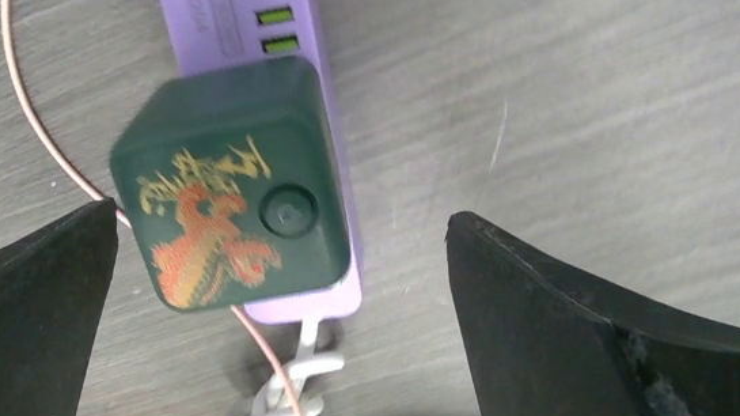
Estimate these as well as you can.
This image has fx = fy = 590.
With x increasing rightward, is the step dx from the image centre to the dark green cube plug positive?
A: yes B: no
B
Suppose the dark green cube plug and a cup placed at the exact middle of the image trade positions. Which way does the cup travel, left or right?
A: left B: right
A
